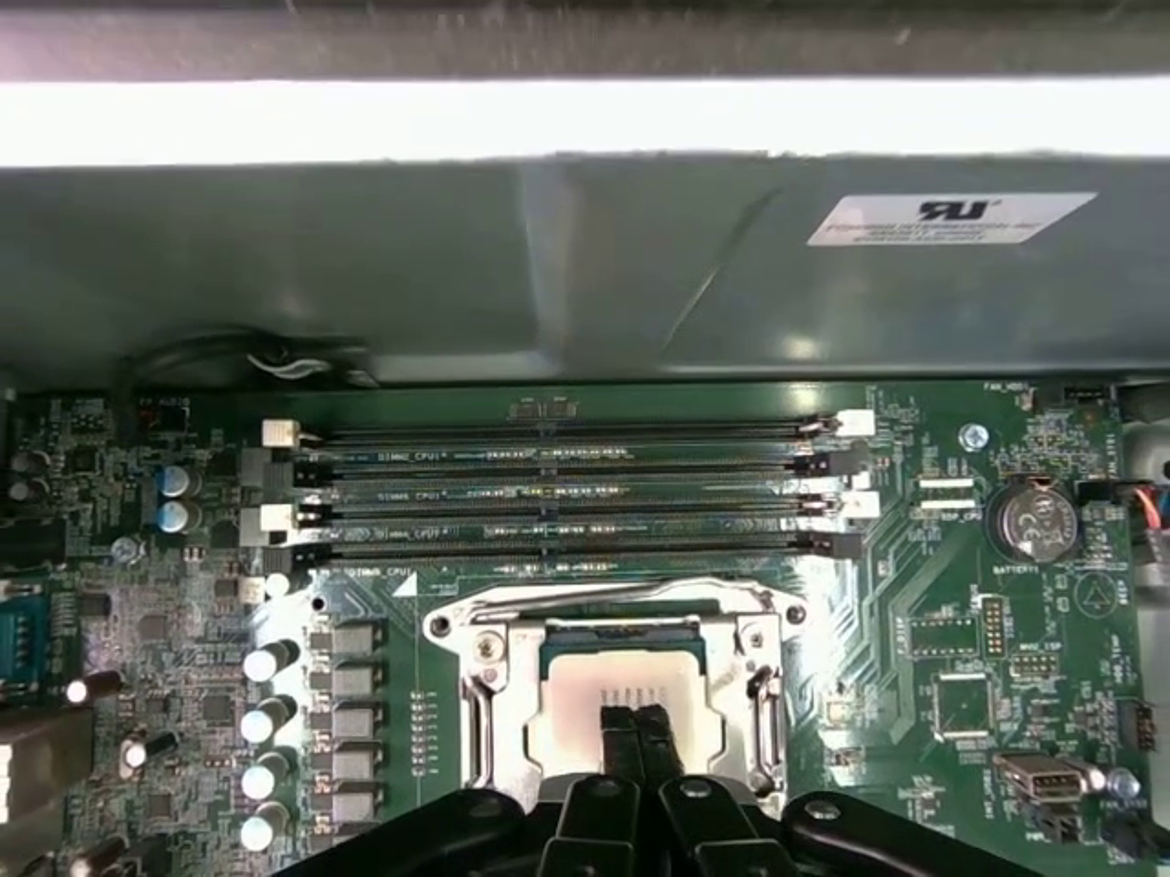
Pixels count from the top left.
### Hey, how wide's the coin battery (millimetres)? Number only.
24

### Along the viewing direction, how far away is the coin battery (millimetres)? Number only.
192

